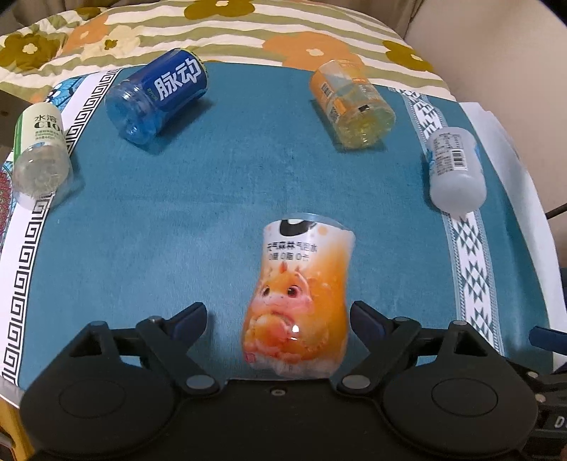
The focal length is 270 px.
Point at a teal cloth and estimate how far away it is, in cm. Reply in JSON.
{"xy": [162, 228], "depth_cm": 19.0}
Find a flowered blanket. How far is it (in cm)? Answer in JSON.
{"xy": [302, 34], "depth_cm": 62.1}
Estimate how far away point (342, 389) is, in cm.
5.8
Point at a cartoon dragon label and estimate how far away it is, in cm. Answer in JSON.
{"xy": [296, 322], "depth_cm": 11.9}
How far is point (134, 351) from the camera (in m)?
0.087
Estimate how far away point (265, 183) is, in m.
0.214
